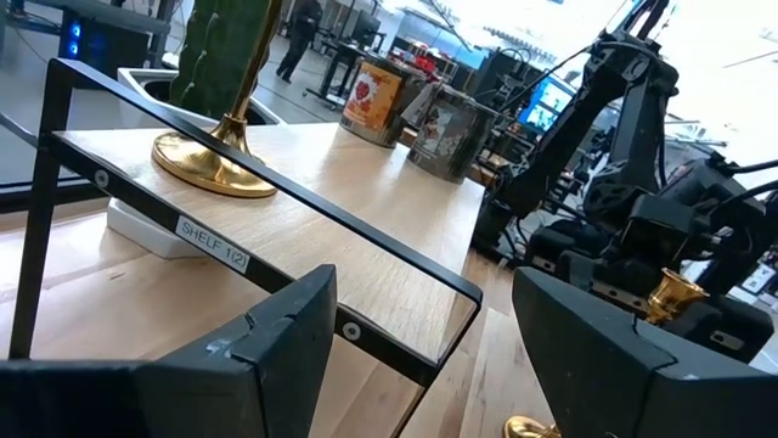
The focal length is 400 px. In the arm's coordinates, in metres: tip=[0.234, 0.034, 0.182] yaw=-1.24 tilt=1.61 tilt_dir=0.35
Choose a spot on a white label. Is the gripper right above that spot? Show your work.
White label: pixel (192, 232)
Going straight down, the gripper lands at: (370, 391)
Error right in the image ≈ -0.084 m
Error up in the image ≈ 0.060 m
Image right, in the arm's axes = (cos(yaw), sin(yaw)) = (cos(-1.24), sin(-1.24)) = (0.325, -0.946)
Image up, in the arm's axes = (-sin(yaw), cos(yaw)) = (0.946, 0.325)
Move = error right × image right + error up × image up = -0.084 × (0.325, -0.946) + 0.060 × (0.946, 0.325) = (0.029, 0.099) m
Target = tip + move = (0.234, 0.034) + (0.029, 0.099) = (0.263, 0.133) m
Length of the move = √(0.029² + 0.099²) = 0.103 m
Lined up (within 0.02 m)? 0.103 ≥ 0.02, so no
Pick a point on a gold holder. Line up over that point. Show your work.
Gold holder: pixel (676, 292)
Going straight down, the gripper lands at: (370, 391)
Error right in the image ≈ 0.242 m
Error up in the image ≈ 0.187 m
Image right, in the arm's axes = (cos(yaw), sin(yaw)) = (cos(-1.24), sin(-1.24)) = (0.325, -0.946)
Image up, in the arm's axes = (-sin(yaw), cos(yaw)) = (0.946, 0.325)
Move = error right × image right + error up × image up = 0.242 × (0.325, -0.946) + 0.187 × (0.946, 0.325) = (0.256, -0.168) m
Target = tip + move = (0.234, 0.034) + (0.256, -0.168) = (0.490, -0.134) m
Length of the move = √(0.256² + (-0.168)²) = 0.306 m
Lined up before moving (within 0.02 m)? 0.306 ≥ 0.02, so no
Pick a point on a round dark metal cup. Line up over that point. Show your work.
Round dark metal cup: pixel (387, 83)
Going straight down, the gripper lands at: (370, 391)
Error right in the image ≈ -0.044 m (measured parallel to the ground, though from here the point appears right of the landing spot)
Error up in the image ≈ 0.366 m
Image right, in the arm's axes = (cos(yaw), sin(yaw)) = (cos(-1.24), sin(-1.24)) = (0.325, -0.946)
Image up, in the arm's axes = (-sin(yaw), cos(yaw)) = (0.946, 0.325)
Move = error right × image right + error up × image up = -0.044 × (0.325, -0.946) + 0.366 × (0.946, 0.325) = (0.332, 0.161) m
Target = tip + move = (0.234, 0.034) + (0.332, 0.161) = (0.566, 0.195) m
Length of the move = √(0.332² + 0.161²) = 0.369 m
Lined up before moving (within 0.02 m)? 0.369 ≥ 0.02, so no
